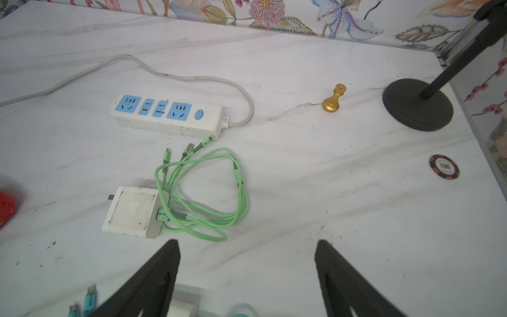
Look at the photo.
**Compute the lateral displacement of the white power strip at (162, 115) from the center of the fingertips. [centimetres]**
The lateral shift required before the jaws line up with the white power strip at (162, 115) is 14.4 centimetres to the left.

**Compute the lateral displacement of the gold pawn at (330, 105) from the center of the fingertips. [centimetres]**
The lateral shift required before the jaws line up with the gold pawn at (330, 105) is 15.0 centimetres to the right.

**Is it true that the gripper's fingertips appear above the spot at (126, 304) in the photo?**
Yes.

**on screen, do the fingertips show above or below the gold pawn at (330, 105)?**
The fingertips appear below the gold pawn at (330, 105) in the picture.

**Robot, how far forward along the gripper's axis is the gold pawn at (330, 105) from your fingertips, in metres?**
Ignoring sideways offset, the gold pawn at (330, 105) is ahead of the fingertips along the approach axis by 0.268 metres.

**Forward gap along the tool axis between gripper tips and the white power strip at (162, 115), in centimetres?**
Along the tool axis, the white power strip at (162, 115) sits beyond the tool tip by 22.6 centimetres.

